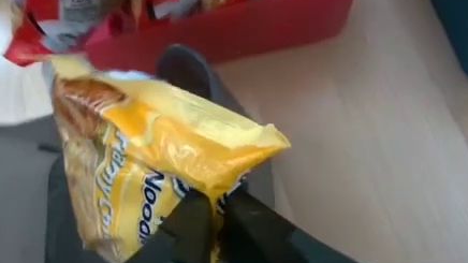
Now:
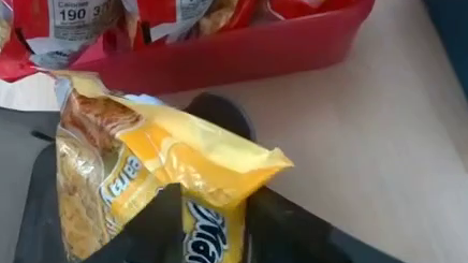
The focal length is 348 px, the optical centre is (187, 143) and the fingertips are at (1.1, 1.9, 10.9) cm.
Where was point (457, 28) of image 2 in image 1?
out of view
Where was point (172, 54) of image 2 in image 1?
[175, 31]
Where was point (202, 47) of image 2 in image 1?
[204, 23]
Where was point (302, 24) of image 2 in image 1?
out of view
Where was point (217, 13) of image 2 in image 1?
out of view
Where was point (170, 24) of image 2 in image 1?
[173, 1]
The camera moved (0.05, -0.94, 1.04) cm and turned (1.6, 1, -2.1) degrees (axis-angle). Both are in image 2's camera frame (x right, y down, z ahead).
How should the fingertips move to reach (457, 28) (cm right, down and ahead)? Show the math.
Same point in image 1: out of view, so can't triangulate
Depth by eye ≈ 15.9 cm
Right of the camera ≈ 12.5 cm
Down from the camera ≈ -5.3 cm
From the fingertips = (right, down, depth) - fingertips = (12.5, -5.3, 15.9) - (1.1, 1.9, 10.9) = (11.4, -7.2, 5.0) cm
Would the fingertips close on that exact spot? no
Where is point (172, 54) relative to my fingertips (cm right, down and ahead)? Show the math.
Same point in image 1: (175, 31)
Lens distortion: small
Corrected for the turn = (175, 31) rotated by (-1.6, -1, 2.1) degrees = (173, 41)
Parallax in y = 41 - 54 = -13 px
Pixels from centre = 41 - 143 = -102 px
Depth = (focal length * move down - pixels from centre * move ahead) / parallax = (348 * (-0.94) - (-102) * 1.04) / (-13) = (-327.12 - (-106.08)) / (-13) = -221.04 / (-13) = 17.0 cm
Right of the camera = (x - centre x) * depth / focal length = (172 - 187) * 17.0 / 348 = -0.7 cm
Down from the camera = (y - centre y) * depth / focal length = (54 - 143) * 17.0 / 348 = -4.3 cm
From the fingertips = (right, down, depth) - fingertips = (-0.7, -4.3, 17.0) - (1.1, 1.9, 10.9) = (-1.8, -6.2, 6.1) cm
Would the fingertips close on that exact spot? no
